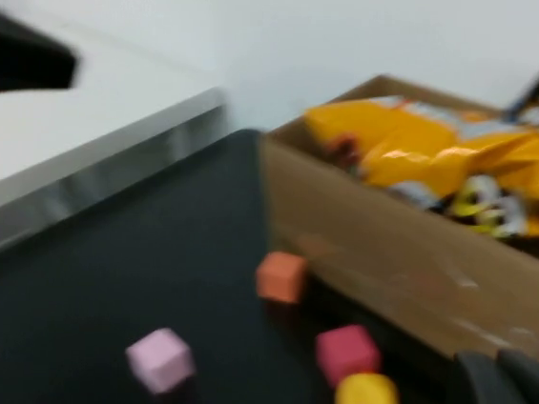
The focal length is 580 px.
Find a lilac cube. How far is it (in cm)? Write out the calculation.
Position in the image: (159, 357)
Endpoints: (137, 376), (186, 344)
Span in the image = √((186 − 137)² + (376 − 344)²) = 59 px
Physical span ≈ 5.2 cm
Depth = focal length × physical span ÷ span in the image = 580 × 5.2 ÷ 59 = 51.1 cm
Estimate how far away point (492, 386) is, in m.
0.098
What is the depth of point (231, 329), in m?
0.523
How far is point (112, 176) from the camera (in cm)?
73.9
